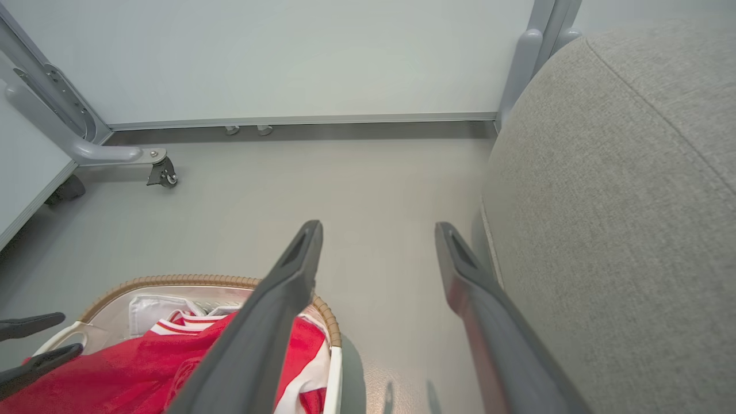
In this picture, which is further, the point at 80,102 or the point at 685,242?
the point at 80,102

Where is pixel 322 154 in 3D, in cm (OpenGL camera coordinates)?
(-10.6, 11.8, -65.6)

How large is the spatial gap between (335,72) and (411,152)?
0.758ft

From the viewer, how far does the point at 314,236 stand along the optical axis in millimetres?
99

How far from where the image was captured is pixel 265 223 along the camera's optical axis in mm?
541

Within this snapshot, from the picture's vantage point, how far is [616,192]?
0.551ft

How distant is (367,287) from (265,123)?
0.438 meters

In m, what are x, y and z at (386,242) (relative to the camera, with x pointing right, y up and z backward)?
(0.032, -0.065, -0.494)

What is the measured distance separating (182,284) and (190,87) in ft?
1.508

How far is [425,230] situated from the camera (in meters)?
0.501

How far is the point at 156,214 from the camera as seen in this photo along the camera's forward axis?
1.904ft

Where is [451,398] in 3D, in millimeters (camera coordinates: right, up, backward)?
(104, -240, -344)

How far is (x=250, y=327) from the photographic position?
6.6 centimetres

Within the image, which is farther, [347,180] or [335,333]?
[347,180]

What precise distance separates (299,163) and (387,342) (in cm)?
42.1

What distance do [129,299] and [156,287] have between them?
0.110 feet

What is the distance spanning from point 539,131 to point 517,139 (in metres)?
0.037

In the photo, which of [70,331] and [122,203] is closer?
[70,331]

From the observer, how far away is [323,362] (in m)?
0.270

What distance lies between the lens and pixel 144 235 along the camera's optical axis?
1.798 feet

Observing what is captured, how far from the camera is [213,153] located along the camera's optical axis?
0.691m

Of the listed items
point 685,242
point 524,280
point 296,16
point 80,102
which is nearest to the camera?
point 685,242

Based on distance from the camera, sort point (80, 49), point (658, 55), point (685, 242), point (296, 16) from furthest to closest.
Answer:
point (80, 49)
point (296, 16)
point (658, 55)
point (685, 242)
